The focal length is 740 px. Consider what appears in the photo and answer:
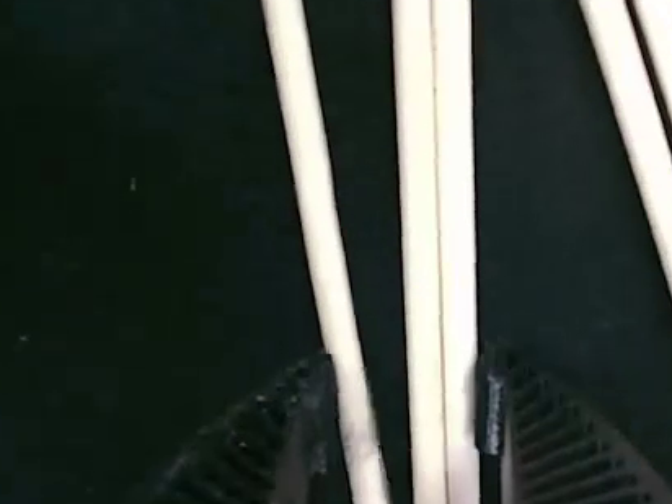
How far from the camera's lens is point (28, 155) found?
0.394ft

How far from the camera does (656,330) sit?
120 mm

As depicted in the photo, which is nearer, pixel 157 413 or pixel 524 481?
pixel 524 481

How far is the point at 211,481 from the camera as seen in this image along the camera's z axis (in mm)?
99

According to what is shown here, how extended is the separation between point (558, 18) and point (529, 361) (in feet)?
0.178

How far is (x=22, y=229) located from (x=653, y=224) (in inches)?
3.96

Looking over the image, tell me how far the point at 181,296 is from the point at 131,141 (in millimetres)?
26

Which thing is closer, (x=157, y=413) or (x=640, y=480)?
(x=640, y=480)

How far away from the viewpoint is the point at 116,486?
13.2 centimetres

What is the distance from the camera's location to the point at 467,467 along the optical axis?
0.127 m

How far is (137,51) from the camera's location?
0.116 metres

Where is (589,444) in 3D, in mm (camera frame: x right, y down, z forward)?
(35, 27, 100)

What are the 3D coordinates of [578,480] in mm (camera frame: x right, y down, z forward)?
(32, 30, 95)

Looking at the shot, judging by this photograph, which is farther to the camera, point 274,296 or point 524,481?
point 274,296

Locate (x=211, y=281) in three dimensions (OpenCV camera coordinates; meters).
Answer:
(-0.020, 0.005, 0.123)

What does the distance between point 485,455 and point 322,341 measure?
36mm

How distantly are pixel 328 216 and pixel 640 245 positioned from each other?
0.167 ft

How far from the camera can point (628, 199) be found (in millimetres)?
116

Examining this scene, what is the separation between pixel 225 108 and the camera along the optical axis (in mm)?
117

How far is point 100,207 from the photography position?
0.121m
